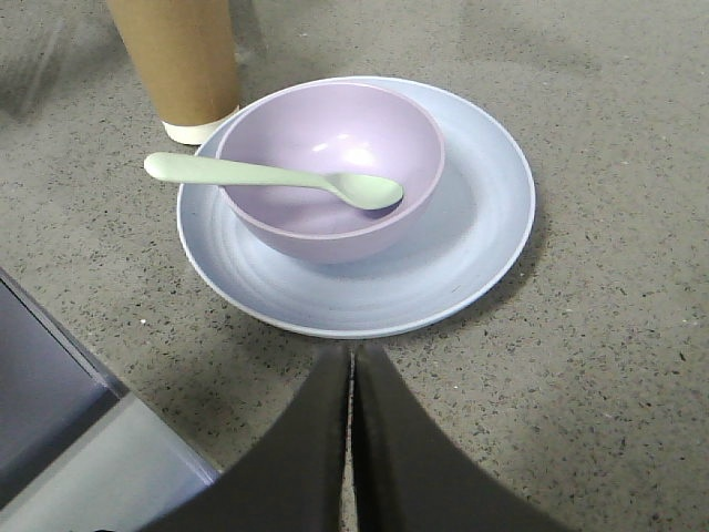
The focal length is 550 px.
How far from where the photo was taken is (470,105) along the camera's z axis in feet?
1.303

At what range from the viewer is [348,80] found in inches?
16.87

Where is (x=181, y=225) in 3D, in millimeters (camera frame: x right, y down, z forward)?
(-104, -13, 335)

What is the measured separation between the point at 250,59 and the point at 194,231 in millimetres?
227

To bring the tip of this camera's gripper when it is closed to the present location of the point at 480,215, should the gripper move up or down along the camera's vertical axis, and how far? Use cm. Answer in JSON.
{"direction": "up", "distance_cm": 5.1}

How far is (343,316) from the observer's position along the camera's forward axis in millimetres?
312

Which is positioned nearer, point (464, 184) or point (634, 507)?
point (634, 507)

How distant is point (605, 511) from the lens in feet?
0.836

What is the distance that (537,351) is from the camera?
30.6 cm

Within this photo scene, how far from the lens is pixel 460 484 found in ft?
0.224

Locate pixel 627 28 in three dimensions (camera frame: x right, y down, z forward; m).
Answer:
(0.252, -0.201, 0.507)

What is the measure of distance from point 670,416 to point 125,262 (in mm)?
327

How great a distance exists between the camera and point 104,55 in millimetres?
513

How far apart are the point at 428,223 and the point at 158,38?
204mm

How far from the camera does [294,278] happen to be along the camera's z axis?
13.26 inches

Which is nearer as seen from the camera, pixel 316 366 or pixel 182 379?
pixel 316 366

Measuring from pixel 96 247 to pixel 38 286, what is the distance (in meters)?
0.042

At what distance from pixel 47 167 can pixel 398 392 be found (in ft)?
1.351

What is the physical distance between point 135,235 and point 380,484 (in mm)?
342

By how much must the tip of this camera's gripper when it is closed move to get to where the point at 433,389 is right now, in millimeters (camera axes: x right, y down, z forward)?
(44, 46, 174)

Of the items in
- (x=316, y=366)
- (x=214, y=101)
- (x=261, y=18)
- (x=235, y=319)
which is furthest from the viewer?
(x=261, y=18)

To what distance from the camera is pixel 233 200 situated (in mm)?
316

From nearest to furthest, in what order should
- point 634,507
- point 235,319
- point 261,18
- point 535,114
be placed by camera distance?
point 634,507 < point 235,319 < point 535,114 < point 261,18

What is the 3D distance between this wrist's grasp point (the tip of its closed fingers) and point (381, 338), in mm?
197

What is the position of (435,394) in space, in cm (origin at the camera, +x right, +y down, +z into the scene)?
(4.5, 7.8, 29.3)

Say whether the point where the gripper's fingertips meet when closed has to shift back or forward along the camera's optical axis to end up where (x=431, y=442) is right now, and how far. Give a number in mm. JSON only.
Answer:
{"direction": "back", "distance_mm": 41}
